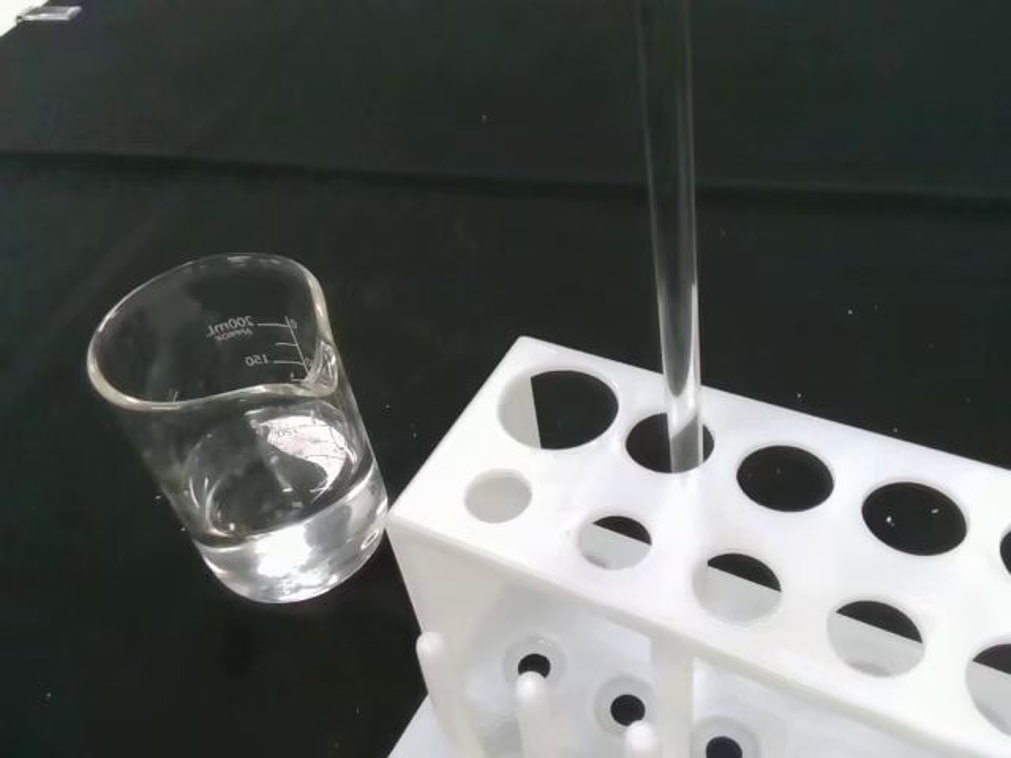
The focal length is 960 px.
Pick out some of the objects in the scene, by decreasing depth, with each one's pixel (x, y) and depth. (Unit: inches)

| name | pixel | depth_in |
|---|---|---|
| glass beaker | [226, 376] | 12.8 |
| white test tube rack | [590, 600] | 8.2 |

